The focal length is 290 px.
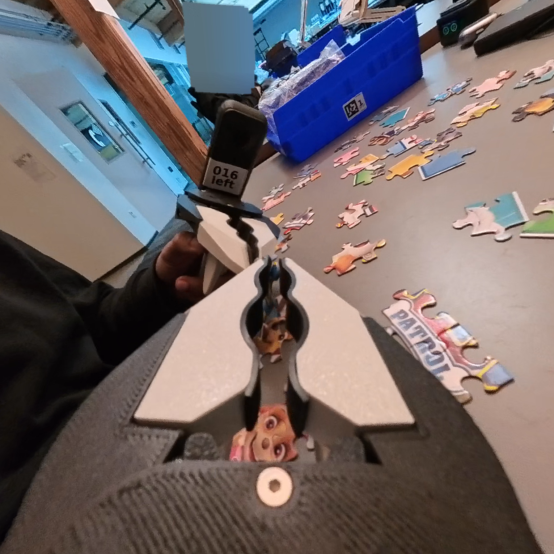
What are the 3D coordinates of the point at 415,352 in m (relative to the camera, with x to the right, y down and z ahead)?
(0.082, 0.045, 0.172)

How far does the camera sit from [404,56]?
51.6 centimetres

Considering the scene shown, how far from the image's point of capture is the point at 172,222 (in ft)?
16.182

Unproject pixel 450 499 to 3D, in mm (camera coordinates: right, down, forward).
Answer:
(31, 40, 51)

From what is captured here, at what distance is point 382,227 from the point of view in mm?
281

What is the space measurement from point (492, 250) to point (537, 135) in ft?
0.467

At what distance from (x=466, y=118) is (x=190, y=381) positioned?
1.367 ft

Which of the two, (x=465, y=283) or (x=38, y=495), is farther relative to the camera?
(x=465, y=283)

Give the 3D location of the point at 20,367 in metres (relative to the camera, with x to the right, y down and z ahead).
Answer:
(-0.222, 0.079, 0.249)

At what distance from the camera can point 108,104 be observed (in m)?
4.954

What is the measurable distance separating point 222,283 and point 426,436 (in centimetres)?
22.4

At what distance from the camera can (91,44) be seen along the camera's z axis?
5.067 feet

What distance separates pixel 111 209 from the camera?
394.6cm

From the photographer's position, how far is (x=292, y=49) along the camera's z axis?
2282 millimetres

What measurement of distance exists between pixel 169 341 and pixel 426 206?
10.26 inches

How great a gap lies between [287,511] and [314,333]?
4.8 centimetres

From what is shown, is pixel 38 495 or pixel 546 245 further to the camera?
pixel 546 245

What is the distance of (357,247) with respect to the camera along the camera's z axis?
0.279 m

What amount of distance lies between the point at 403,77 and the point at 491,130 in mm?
314

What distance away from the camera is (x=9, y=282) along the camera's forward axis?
295 mm
